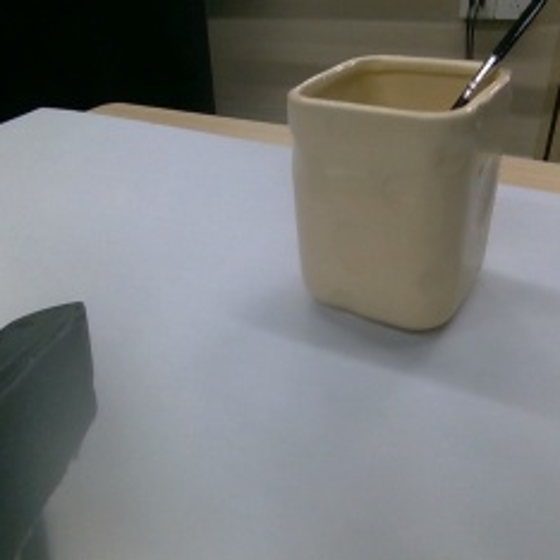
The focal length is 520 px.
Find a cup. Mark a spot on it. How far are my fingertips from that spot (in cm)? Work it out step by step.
Where the fingertips would meet: pixel (332, 316), depth ≈ 11.2 cm
Cup: pixel (396, 187), depth ≈ 20.8 cm
Ahead = object depth − fingertip depth = 20.8 − 11.2 = 9.6 cm
Right of the fingertips ≈ 3.3 cm
Down from the fingertips ≈ -4.6 cm
Distance = √(ahead² + right² + down²) = √(9.6² + 3.3² + (-4.6)²) = 11.1 cm
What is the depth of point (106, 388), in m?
0.244
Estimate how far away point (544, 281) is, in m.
0.279
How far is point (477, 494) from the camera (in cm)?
18.6
